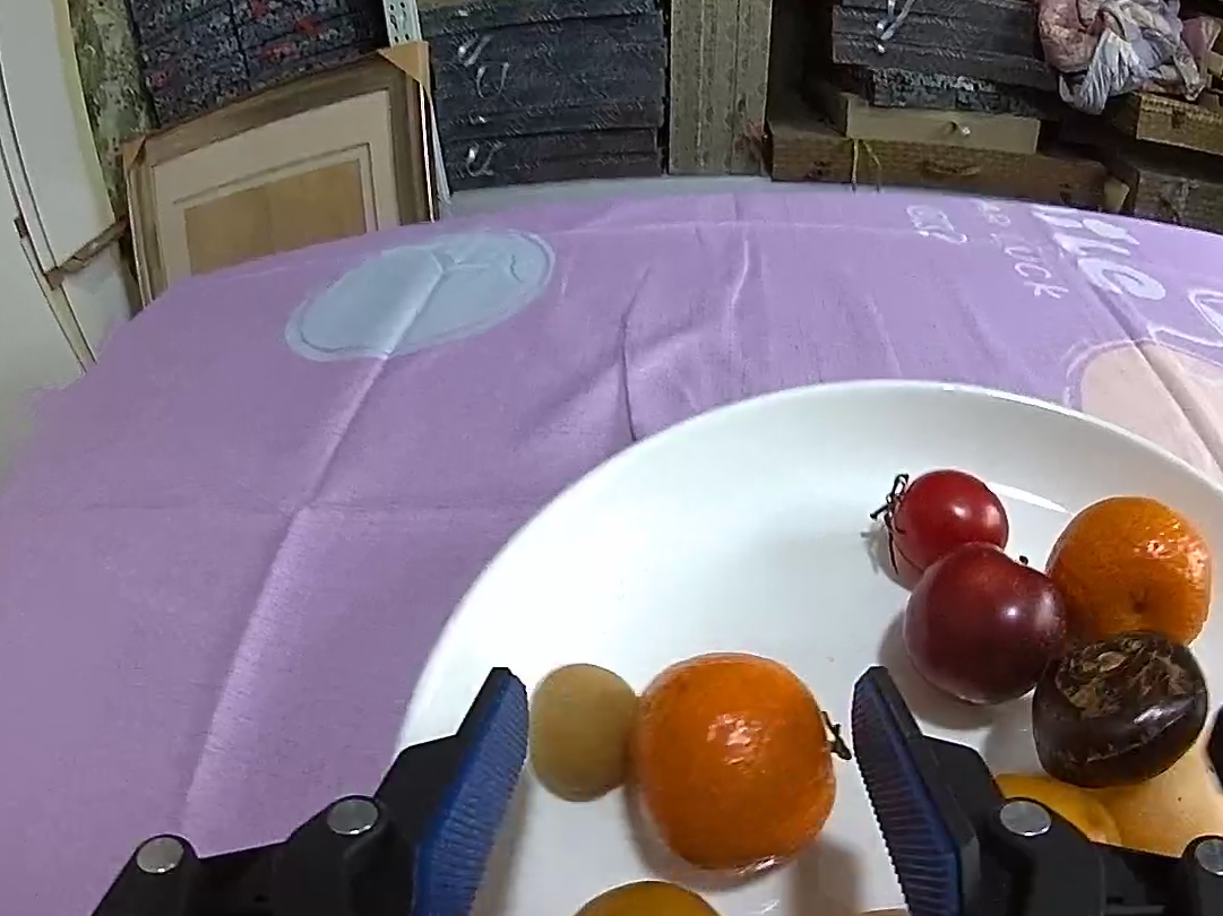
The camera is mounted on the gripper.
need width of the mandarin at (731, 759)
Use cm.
4.0
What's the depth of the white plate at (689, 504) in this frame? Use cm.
19.8
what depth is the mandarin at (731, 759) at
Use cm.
12.1
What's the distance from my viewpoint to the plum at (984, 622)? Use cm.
14.8
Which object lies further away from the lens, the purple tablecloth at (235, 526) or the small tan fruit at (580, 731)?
purple tablecloth
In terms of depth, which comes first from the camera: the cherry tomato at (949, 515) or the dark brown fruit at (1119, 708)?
dark brown fruit
